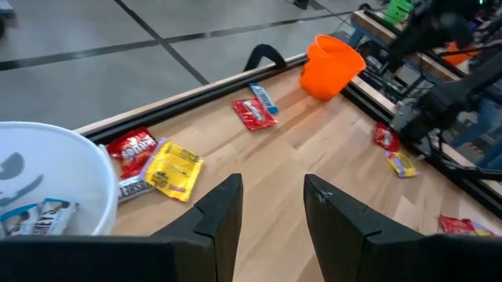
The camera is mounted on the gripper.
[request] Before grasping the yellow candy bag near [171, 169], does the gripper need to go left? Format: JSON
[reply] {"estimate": true}
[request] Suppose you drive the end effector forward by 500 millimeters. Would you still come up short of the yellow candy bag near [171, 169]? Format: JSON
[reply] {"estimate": false}
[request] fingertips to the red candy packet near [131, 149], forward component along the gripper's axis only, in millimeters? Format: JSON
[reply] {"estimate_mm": 236}
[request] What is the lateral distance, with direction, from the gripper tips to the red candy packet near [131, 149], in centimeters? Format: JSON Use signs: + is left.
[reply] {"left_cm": 18.2}
